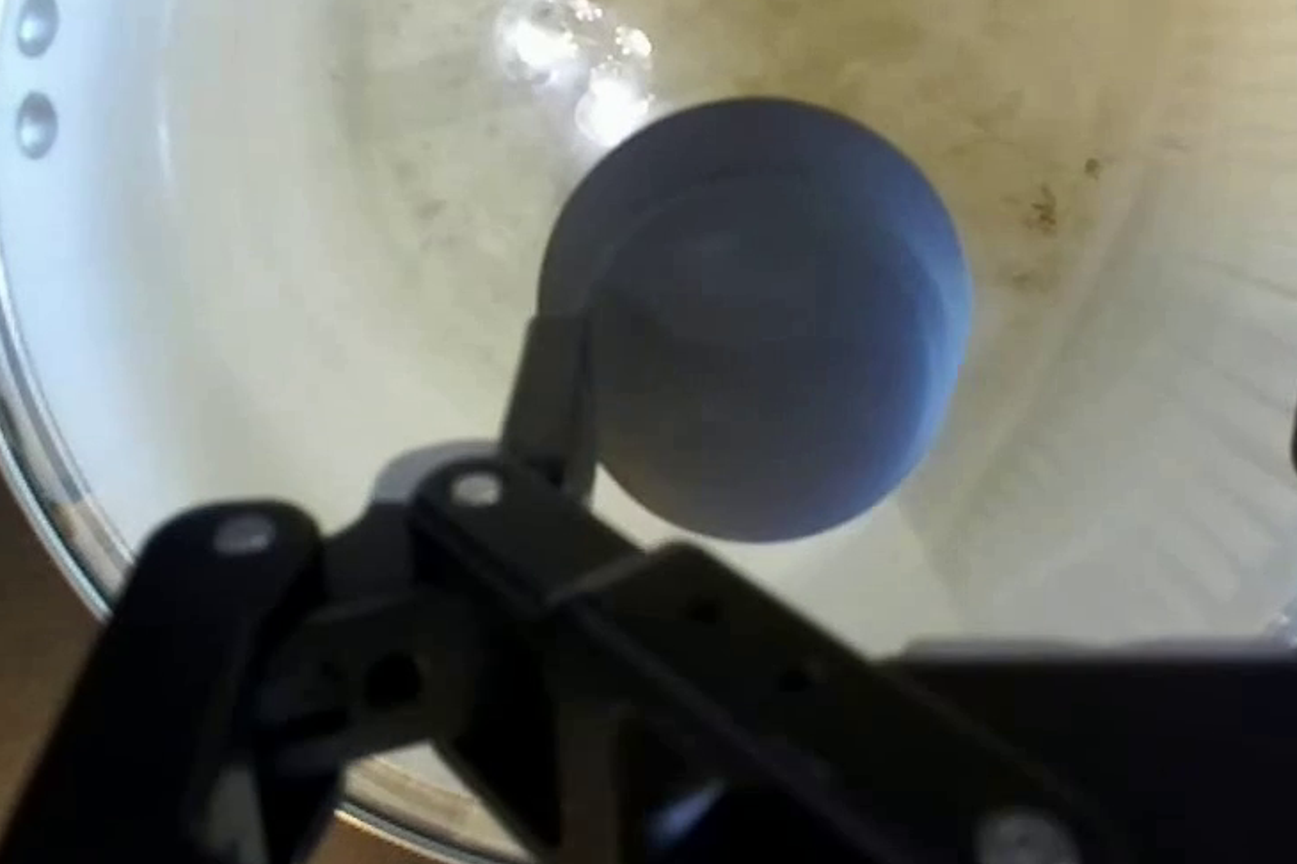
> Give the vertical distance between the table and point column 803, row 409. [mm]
121
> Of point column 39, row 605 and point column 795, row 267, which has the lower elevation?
point column 39, row 605
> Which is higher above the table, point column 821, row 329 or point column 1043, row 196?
point column 821, row 329
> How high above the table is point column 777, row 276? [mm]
117
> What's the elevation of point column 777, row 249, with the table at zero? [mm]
116
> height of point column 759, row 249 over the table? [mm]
116
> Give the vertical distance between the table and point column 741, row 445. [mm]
122
